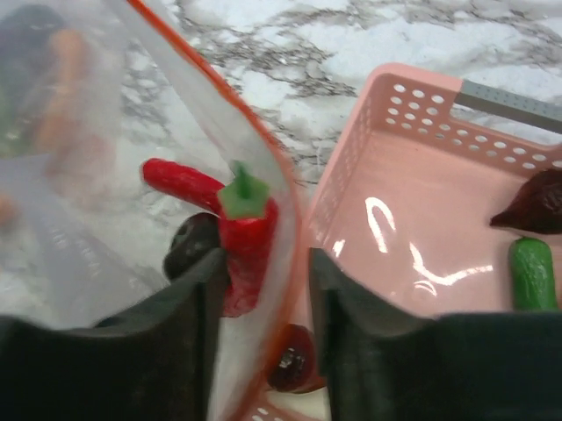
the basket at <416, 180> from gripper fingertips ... 21.3 centimeters
